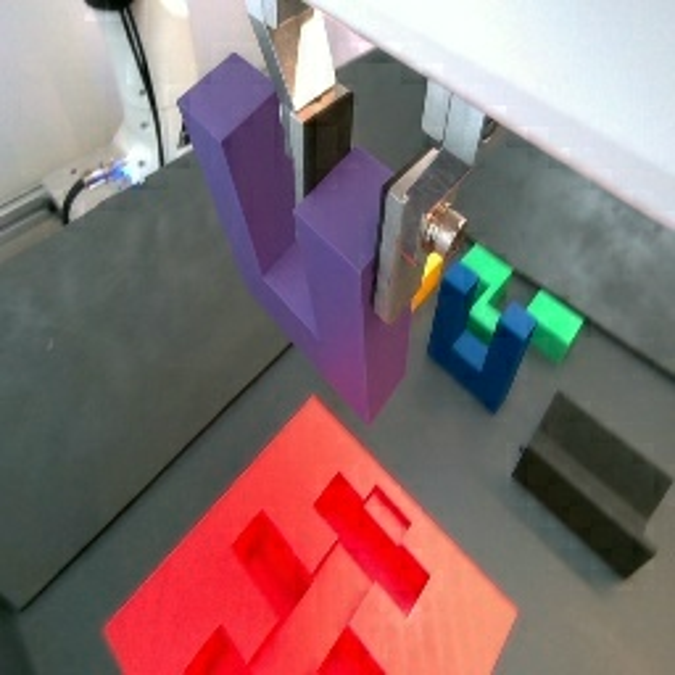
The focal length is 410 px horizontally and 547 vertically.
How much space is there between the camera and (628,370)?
0.520 meters

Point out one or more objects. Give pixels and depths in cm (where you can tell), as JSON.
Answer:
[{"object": "red board", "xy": [291, 568], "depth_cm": 36.7}, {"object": "blue U-shaped block", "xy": [478, 344], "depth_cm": 49.1}, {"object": "dark fixture", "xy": [586, 475]}]

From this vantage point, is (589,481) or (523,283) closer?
(589,481)

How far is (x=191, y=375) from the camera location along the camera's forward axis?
0.455 metres

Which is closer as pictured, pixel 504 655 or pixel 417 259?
pixel 417 259

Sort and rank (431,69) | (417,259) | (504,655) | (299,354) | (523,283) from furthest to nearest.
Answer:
1. (523,283)
2. (299,354)
3. (504,655)
4. (417,259)
5. (431,69)

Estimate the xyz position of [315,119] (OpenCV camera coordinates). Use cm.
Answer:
(-0.5, -5.4, 13.5)

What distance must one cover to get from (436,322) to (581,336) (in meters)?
0.218

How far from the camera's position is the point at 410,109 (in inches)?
25.78

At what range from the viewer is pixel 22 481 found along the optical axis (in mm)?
368

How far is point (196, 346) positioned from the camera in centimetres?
45.9

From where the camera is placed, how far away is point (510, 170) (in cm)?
61.4

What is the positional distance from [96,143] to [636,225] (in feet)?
3.033

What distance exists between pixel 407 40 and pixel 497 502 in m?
0.419

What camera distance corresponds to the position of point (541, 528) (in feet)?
1.360

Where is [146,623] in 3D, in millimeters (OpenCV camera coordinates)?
(-142, 164, 316)

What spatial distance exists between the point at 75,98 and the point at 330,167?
0.815 meters

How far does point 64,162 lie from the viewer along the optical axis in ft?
2.556
